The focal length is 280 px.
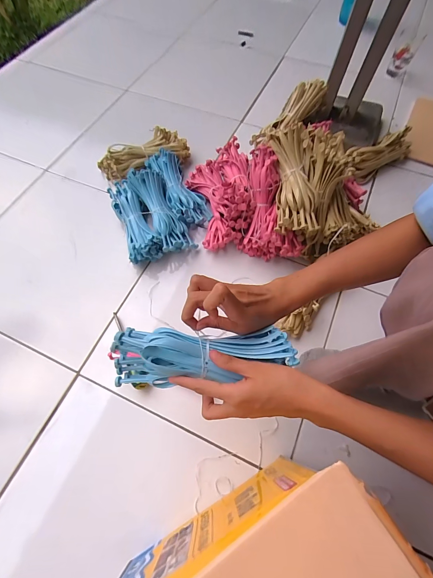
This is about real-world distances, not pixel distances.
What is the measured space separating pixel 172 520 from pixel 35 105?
1539mm

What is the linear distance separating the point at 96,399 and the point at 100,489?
0.466 ft

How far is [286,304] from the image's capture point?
1.101ft

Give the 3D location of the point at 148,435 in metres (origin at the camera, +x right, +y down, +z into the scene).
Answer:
(-0.117, 0.252, 0.468)

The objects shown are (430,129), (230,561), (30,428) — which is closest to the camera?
(230,561)

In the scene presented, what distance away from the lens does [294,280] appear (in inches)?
13.50

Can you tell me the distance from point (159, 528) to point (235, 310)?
1.225ft

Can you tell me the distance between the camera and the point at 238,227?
57.9 centimetres

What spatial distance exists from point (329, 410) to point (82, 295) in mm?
805

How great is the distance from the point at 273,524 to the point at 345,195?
544 millimetres

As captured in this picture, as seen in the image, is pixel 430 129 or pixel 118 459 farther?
pixel 430 129

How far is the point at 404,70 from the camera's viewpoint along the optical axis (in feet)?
2.891

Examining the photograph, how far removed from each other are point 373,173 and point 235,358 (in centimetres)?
65.1

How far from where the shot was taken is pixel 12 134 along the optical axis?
135.2cm

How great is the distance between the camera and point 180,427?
468mm

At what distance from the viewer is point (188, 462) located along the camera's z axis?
0.447 metres

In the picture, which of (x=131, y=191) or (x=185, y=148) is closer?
(x=131, y=191)

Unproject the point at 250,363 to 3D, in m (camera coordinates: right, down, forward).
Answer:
(0.036, 0.079, 0.296)

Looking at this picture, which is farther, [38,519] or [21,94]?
[21,94]

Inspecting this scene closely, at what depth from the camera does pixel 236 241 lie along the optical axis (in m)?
0.603

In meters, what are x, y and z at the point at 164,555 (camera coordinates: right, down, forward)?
(-0.061, 0.310, 0.312)

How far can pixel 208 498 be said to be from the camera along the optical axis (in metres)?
0.422

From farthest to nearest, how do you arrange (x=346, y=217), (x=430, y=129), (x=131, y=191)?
(x=430, y=129) > (x=131, y=191) > (x=346, y=217)
